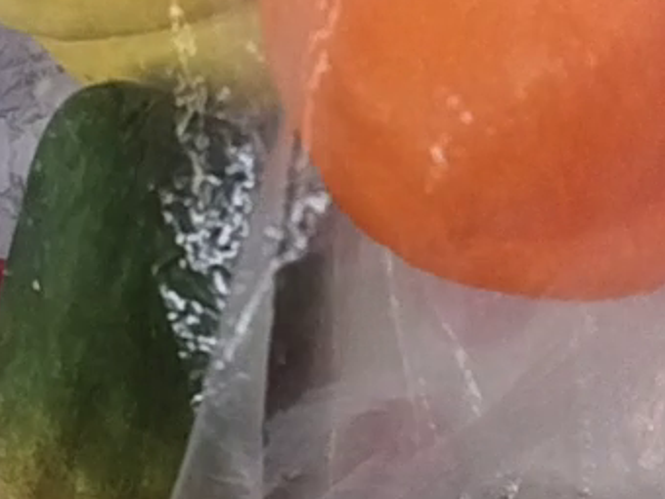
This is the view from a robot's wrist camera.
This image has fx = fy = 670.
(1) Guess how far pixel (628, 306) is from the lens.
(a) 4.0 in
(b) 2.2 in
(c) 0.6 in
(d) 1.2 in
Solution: a
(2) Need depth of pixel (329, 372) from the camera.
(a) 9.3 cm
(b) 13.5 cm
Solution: b
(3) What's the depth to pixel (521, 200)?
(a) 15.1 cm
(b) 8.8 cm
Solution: b
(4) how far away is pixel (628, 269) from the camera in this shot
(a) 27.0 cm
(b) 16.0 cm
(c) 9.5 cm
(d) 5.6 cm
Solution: c
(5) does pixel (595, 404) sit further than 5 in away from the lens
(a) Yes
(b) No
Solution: b
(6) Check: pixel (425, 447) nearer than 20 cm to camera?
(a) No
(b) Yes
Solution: b
